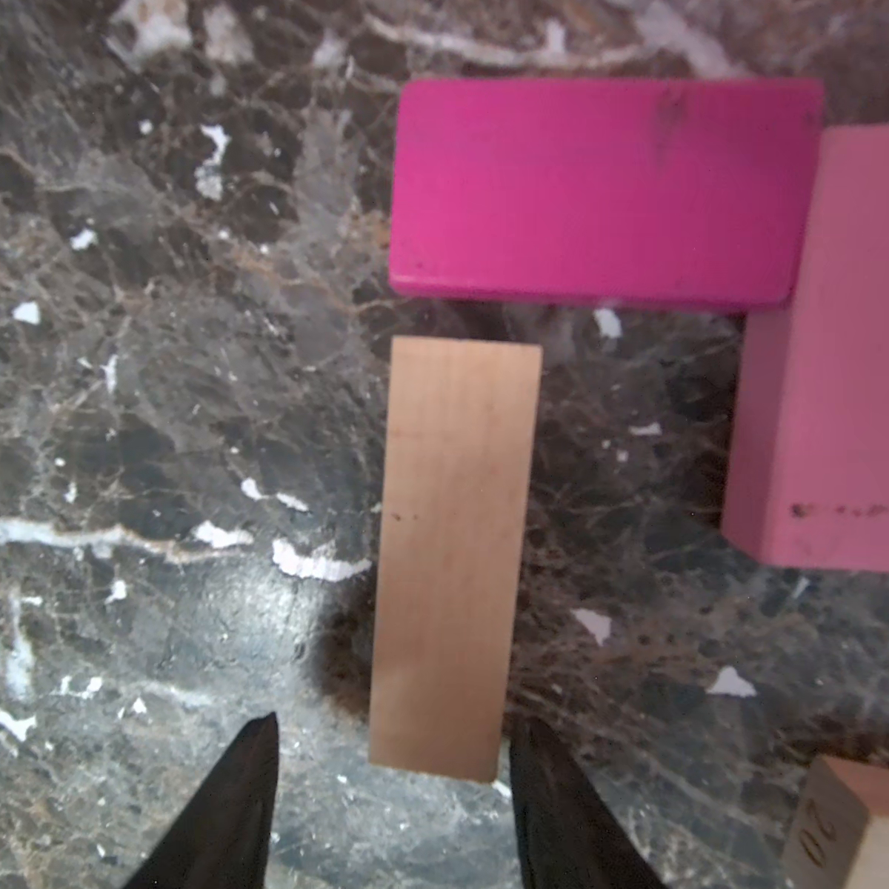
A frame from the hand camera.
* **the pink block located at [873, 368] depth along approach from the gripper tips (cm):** 1
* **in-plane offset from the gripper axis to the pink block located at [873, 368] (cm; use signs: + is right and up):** (+7, +7)
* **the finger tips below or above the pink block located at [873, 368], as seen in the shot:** below
